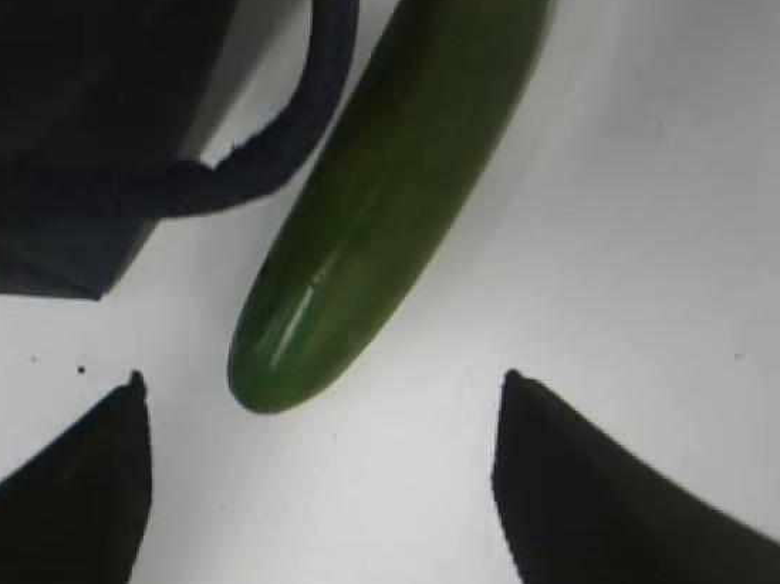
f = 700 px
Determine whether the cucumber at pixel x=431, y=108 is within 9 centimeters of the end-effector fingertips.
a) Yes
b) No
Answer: b
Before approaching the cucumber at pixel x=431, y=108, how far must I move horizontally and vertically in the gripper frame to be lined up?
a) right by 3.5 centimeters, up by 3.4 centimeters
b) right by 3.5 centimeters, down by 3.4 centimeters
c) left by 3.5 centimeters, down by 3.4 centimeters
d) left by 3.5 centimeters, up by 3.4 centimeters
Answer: a
